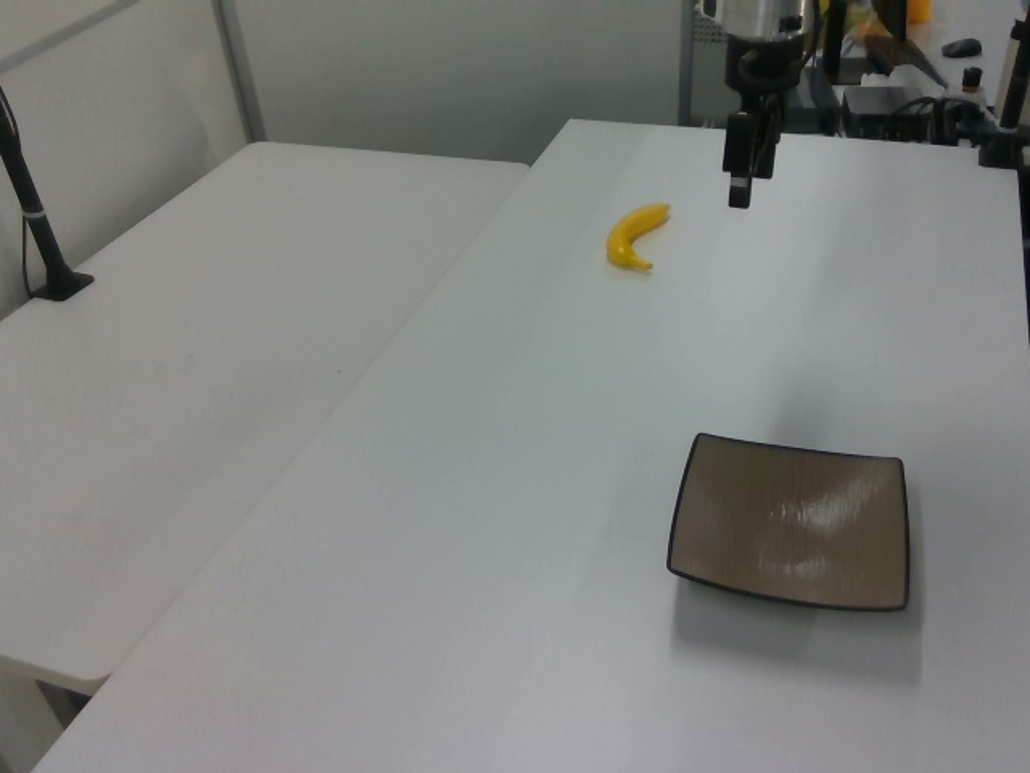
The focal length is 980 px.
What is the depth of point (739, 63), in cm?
97.8
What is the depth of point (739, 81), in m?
0.98
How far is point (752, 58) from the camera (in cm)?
96.9
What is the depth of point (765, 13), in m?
0.93
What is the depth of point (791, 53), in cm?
96.3
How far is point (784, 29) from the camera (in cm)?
94.1
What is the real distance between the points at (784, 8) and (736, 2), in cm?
4.7
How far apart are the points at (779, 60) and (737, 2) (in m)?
0.07
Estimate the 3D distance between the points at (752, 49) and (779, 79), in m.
0.04
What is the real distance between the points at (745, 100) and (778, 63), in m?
0.05
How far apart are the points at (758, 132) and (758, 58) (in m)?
0.08
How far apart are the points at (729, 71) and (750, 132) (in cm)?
7.3
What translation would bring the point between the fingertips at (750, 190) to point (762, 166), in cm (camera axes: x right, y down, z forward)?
1.9, -3.2, 2.6
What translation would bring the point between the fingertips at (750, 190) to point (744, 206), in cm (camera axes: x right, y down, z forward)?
-1.6, 2.5, -4.0
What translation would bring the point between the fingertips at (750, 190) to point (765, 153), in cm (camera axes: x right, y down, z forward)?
2.0, -4.5, 1.7
